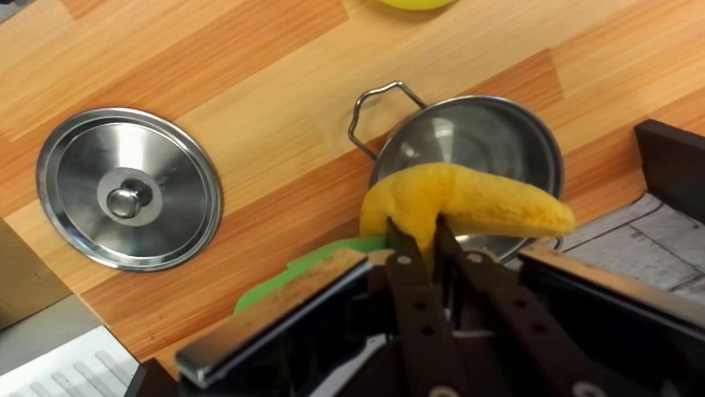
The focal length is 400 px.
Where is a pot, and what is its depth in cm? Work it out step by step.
Position in the image: (491, 133)
Edge pixels: (348, 131), (557, 144)
Size in the image = sqrt((557 - 348)^2 + (144 - 131)^2) = 209 px
Actual size: about 10.6 cm
Distance = focal length * actual size / size in the image = 400 * 10.6 / 209 = 20.3 cm
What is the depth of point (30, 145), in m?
0.22
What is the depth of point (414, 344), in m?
0.08
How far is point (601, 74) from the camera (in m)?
0.22
